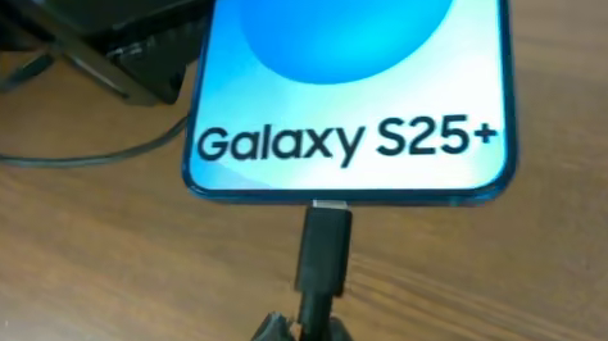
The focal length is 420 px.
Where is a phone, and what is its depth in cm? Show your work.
Position in the image: (354, 108)
Opposite edges: (198, 78), (512, 78)
Size in the image = 512 - 198 = 314 px
Physical size ~ 7.6 cm
Distance = focal length * physical size / size in the image = 420 * 7.6 / 314 = 10.2 cm
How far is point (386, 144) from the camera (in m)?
0.09
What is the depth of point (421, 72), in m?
0.09
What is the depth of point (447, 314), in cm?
32.7
